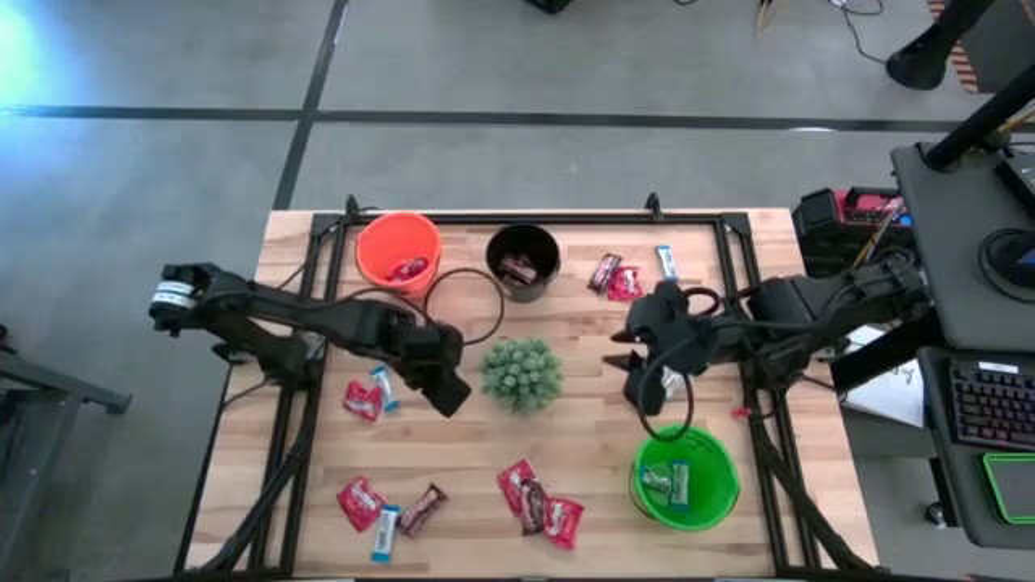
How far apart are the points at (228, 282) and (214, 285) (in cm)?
1.8
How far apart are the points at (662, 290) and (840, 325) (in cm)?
30.1
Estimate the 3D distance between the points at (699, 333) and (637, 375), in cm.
11.7
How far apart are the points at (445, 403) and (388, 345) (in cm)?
12.9
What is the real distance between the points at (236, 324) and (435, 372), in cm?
31.1
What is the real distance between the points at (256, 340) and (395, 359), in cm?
27.4
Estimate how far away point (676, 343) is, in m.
0.560
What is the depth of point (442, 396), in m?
0.807
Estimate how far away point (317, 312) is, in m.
0.691
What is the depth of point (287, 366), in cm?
88.1
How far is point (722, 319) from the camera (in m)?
0.530
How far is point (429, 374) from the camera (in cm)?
82.6
